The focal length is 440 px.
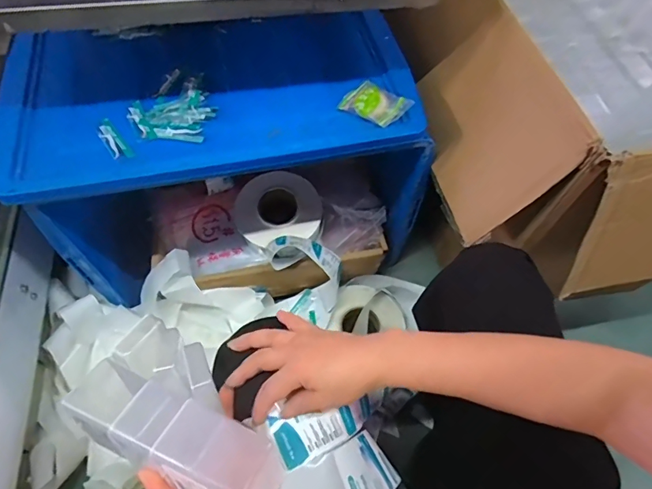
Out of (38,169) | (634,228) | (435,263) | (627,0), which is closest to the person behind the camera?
(634,228)

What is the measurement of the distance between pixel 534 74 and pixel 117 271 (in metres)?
0.80

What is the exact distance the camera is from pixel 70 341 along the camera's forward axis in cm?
82.6

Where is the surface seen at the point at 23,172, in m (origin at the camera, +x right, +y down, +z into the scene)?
(-0.421, -0.100, 0.607)

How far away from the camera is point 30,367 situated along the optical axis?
2.437 ft

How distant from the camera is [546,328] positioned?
534mm

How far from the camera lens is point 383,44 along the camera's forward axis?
2.533 ft

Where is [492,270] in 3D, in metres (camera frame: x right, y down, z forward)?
(0.216, 0.034, 0.565)

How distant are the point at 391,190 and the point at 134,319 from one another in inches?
22.76

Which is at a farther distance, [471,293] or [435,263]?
[435,263]

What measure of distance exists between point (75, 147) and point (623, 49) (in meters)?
0.89

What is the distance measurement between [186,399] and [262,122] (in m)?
0.45

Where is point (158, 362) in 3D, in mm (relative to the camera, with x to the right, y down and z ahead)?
(-157, 111, 410)

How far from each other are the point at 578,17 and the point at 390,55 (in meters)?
0.34

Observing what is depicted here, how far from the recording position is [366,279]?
1034 millimetres

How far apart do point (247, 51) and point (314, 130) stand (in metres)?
0.27

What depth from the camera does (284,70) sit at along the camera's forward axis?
819 millimetres

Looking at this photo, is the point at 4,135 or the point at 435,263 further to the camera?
the point at 435,263

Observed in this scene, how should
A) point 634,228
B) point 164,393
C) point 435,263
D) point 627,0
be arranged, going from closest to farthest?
1. point 164,393
2. point 634,228
3. point 627,0
4. point 435,263

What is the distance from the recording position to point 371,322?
920 millimetres

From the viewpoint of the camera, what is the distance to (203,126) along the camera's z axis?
66.7cm

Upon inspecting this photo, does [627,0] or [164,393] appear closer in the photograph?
[164,393]

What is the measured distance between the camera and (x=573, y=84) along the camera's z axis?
27.51 inches
